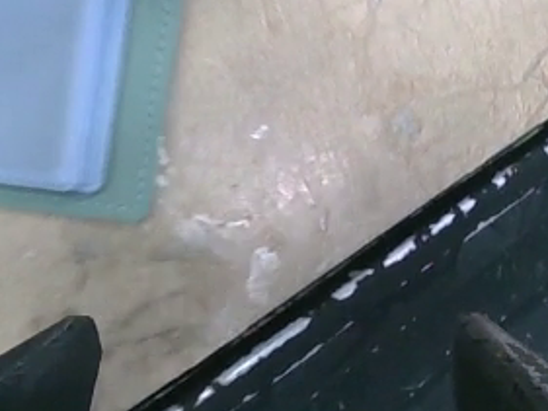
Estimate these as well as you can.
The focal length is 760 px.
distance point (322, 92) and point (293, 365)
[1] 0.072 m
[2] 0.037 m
1
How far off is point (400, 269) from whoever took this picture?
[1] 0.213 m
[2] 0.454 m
1
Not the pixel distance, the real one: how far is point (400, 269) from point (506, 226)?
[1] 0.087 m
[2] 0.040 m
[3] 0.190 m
2
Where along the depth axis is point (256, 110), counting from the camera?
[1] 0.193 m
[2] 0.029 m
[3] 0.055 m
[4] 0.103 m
1
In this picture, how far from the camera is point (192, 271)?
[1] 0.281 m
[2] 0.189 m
2
